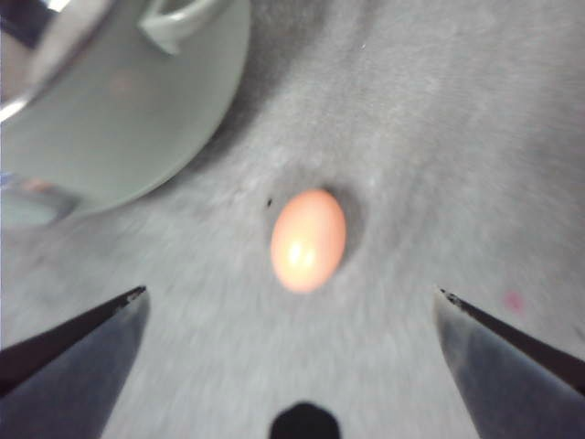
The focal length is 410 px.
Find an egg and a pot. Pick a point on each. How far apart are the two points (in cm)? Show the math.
Egg: at (308, 240), depth ~ 23.0 cm
Pot: at (138, 110), depth ~ 20.4 cm
Offset across the image ~ 10.7 cm
Depth offset = 23.0 - 20.4 = 2.6 cm
Total distance = sqrt(offset across the image**2 + depth offset**2) = sqrt(10.7**2 + 2.6**2) = 11.0 cm
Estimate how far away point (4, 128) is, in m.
0.168
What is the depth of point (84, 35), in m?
0.166
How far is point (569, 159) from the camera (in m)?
0.243
